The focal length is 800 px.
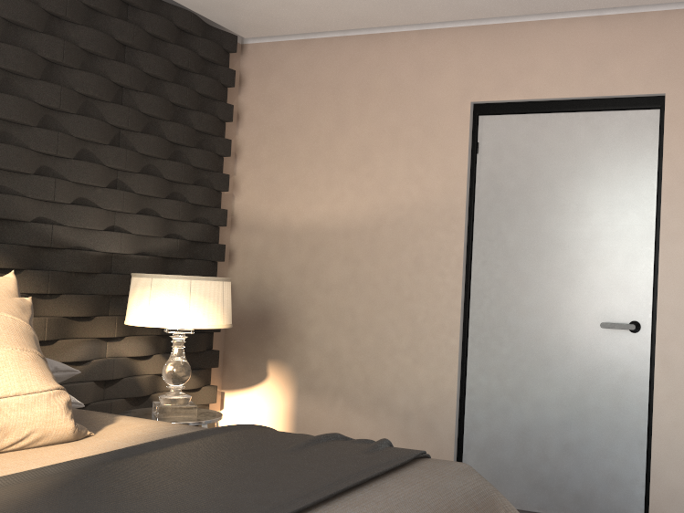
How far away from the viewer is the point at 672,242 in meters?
3.63

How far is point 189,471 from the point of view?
6.49 ft

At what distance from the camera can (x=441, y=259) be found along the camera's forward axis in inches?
166

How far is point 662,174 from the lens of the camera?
3.67 meters

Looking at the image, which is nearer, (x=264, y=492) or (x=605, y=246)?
(x=264, y=492)

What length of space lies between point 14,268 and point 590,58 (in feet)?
9.11

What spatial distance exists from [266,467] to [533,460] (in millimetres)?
2286

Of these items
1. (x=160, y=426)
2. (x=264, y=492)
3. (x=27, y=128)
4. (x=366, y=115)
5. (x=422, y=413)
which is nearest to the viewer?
(x=264, y=492)

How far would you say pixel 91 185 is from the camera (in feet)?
12.7

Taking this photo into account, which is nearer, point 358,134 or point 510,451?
point 510,451

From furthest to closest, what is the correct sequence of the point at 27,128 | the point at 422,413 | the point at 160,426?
1. the point at 422,413
2. the point at 27,128
3. the point at 160,426

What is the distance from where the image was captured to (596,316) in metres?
3.84

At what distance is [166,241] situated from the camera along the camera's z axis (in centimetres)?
428

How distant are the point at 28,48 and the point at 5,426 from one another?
1941 millimetres

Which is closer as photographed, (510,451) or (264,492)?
(264,492)

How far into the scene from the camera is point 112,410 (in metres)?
3.98

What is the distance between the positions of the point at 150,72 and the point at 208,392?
5.72ft

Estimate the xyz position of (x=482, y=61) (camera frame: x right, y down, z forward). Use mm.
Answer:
(735, -1022, 4157)

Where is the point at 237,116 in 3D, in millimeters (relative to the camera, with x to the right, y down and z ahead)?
(-604, -830, 4906)

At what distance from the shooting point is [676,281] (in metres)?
3.61

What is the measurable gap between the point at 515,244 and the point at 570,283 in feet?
1.16

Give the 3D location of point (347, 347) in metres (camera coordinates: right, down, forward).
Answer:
(0.03, 0.50, 4.46)

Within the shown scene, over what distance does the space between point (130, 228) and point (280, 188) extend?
968 millimetres
